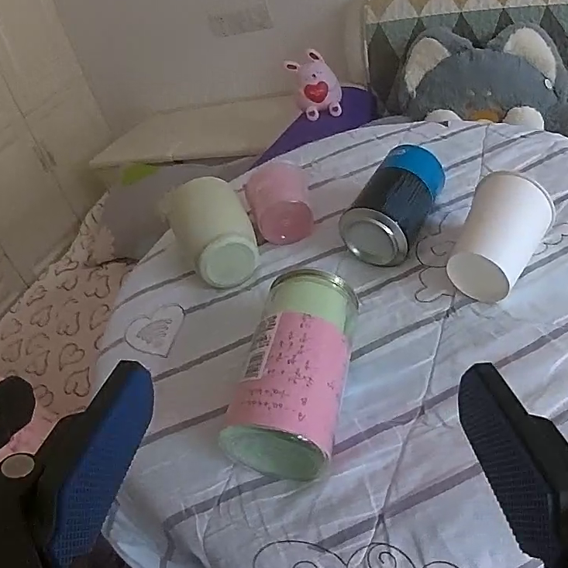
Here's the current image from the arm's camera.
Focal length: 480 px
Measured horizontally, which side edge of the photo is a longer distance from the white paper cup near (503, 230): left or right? left
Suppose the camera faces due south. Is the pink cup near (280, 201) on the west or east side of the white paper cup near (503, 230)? east
